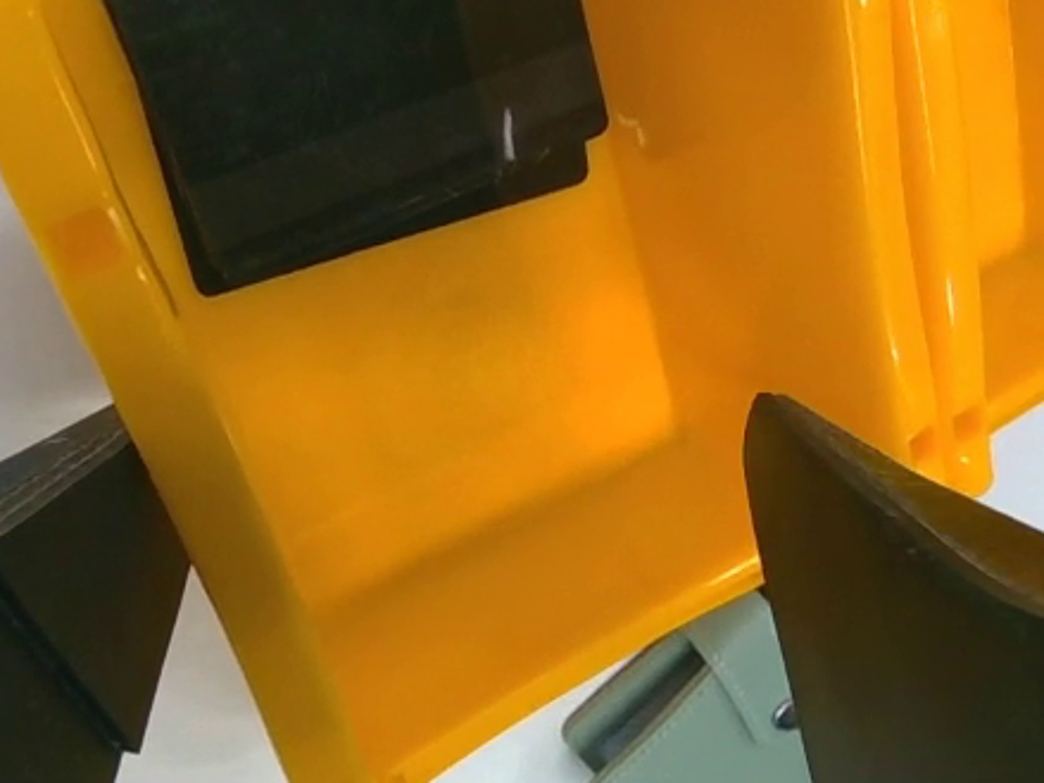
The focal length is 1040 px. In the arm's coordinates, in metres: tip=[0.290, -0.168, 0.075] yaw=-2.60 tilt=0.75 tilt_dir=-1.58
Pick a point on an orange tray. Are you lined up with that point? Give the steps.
Orange tray: pixel (876, 141)
Going straight down, the gripper lands at: (356, 309)
Error right in the picture ≈ 0.062 m
Error up in the picture ≈ 0.036 m
Picture right, in the arm's axes = (cos(yaw), sin(yaw)) = (cos(-2.60), sin(-2.60)) = (-0.857, -0.516)
Picture up, in the arm's axes = (-sin(yaw), cos(yaw)) = (0.516, -0.857)
Move = error right · picture right + error up · picture up = 0.062 · (-0.857, -0.516) + 0.036 · (0.516, -0.857) = (-0.035, -0.063) m
New position = tip + move = (0.290, -0.168) + (-0.035, -0.063) = (0.255, -0.231) m
Distance to move = √((-0.035)² + (-0.063)²) = 0.072 m
Lined up (within 0.02 m)? 0.072 ≥ 0.02, so no
